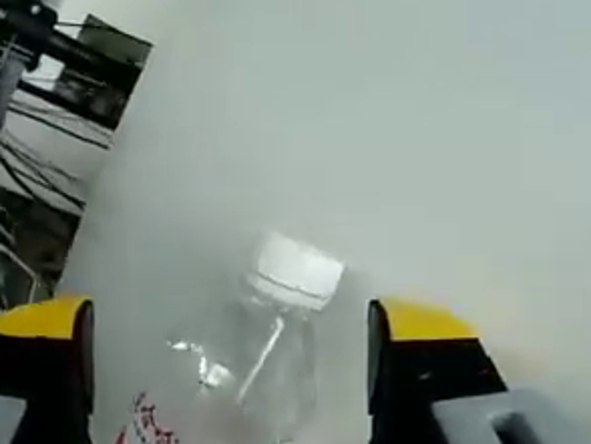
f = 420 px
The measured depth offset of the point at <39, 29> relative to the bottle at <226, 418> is 9.5 inches.
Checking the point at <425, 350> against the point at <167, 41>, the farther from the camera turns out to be the point at <167, 41>.
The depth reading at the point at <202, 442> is 5.0 inches.
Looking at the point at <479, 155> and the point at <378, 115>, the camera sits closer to the point at <479, 155>.
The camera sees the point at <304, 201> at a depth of 7.7 inches.
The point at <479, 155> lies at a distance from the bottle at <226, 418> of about 4.8 inches.
